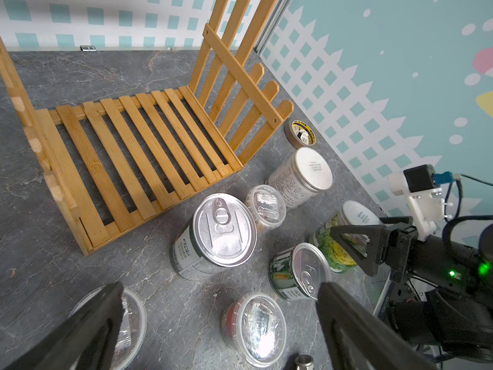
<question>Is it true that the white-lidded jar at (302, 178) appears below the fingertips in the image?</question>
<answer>no</answer>
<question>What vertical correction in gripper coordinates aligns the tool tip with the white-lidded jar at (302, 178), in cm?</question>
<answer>6.9 cm down</answer>
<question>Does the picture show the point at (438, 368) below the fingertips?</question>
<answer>yes</answer>
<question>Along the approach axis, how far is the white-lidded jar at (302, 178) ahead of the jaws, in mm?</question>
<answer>251 mm</answer>
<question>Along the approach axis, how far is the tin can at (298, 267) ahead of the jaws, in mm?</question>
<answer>160 mm</answer>
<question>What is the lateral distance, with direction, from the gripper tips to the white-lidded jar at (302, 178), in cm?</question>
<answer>14.3 cm to the right</answer>
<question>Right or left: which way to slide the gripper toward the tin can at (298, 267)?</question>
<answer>right</answer>
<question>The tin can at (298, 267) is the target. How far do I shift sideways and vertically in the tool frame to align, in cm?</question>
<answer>12.2 cm to the right; 16.6 cm down</answer>
